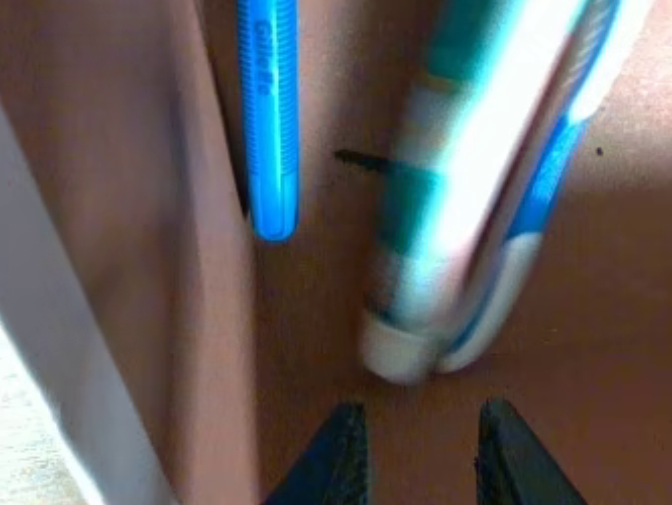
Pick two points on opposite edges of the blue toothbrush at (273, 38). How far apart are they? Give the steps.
Physical span ≈ 1.1 cm
Edge pixels: (238, 39), (295, 38)
Span in pixels = √((295 - 238)² + (39 - 38)²) = 57 px
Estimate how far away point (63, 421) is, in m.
0.06
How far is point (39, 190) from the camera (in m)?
0.06
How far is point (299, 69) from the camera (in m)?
0.14
